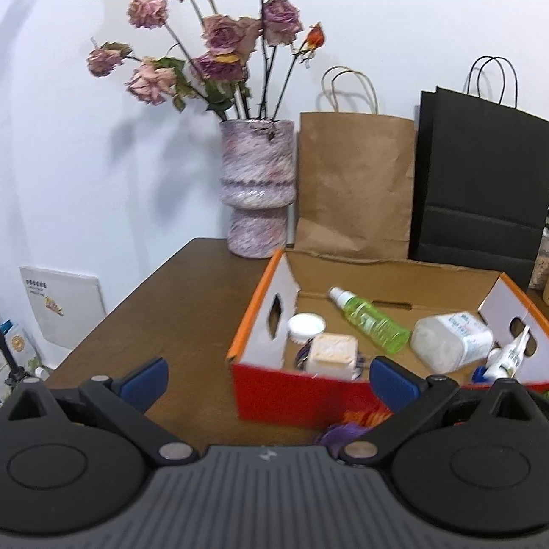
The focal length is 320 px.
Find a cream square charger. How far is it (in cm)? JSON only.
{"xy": [333, 354], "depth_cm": 27.8}
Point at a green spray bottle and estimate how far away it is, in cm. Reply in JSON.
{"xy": [369, 318], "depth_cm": 34.5}
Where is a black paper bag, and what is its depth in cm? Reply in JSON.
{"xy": [483, 181], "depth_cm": 41.0}
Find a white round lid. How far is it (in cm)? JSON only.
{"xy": [306, 325], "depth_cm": 35.0}
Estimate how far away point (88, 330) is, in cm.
91.6
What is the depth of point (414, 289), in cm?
40.4
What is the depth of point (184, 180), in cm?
63.9
